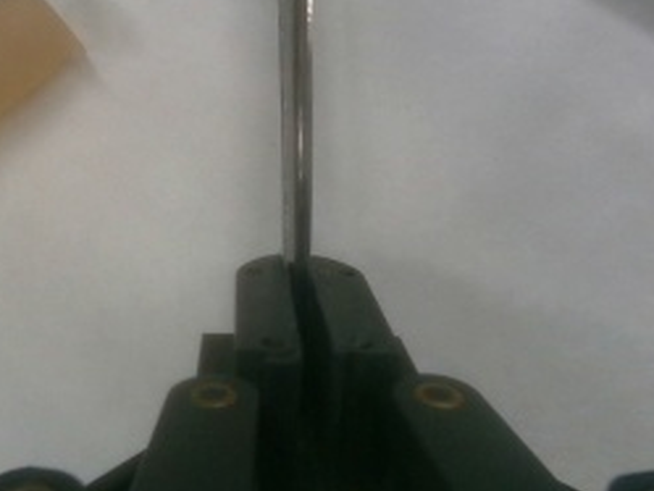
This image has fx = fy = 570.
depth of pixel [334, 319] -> 7.9 centimetres.
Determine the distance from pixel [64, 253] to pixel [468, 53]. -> 9.7 centimetres.
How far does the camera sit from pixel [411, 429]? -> 6.4 centimetres.
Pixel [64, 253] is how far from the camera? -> 12.0 centimetres.
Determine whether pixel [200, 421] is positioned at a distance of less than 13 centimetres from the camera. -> Yep.
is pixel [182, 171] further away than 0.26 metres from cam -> Nope.
